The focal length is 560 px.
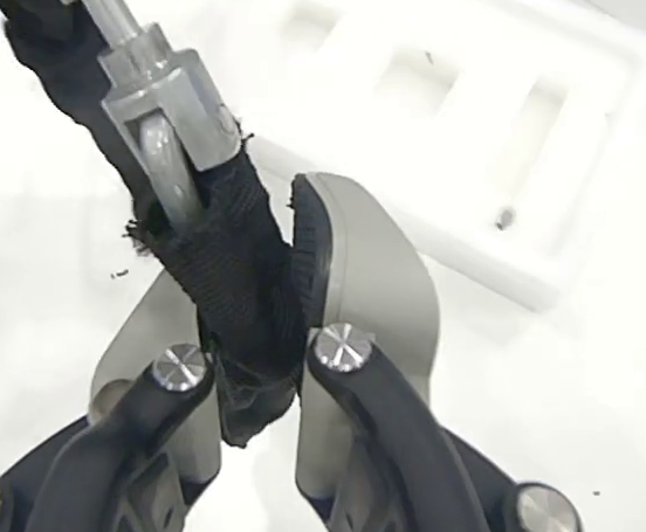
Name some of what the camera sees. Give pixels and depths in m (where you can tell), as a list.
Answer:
- black cable sleeve (219, 229)
- white foam tray (461, 89): 0.384 m

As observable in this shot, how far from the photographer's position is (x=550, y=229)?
13.83 inches

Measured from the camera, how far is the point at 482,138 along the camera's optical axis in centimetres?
37.3

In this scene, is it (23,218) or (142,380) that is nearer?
(142,380)

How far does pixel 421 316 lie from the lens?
10.5cm

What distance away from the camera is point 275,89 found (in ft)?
1.251

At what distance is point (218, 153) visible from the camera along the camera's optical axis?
8.7cm

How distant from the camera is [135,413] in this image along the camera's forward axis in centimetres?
7.9

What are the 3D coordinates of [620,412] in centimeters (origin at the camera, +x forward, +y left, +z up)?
(35.0, -17.7, -8.7)

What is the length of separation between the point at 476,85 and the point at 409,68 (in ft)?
0.161

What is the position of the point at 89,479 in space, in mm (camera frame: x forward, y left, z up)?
(70, 30, -27)

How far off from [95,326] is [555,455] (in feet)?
0.972

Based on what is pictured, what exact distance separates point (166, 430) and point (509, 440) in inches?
12.16

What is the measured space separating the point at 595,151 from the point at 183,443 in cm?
36.1

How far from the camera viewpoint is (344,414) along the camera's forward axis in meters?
0.085

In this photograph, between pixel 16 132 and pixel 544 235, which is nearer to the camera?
pixel 544 235

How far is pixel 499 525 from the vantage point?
73 mm

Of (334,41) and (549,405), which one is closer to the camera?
(549,405)
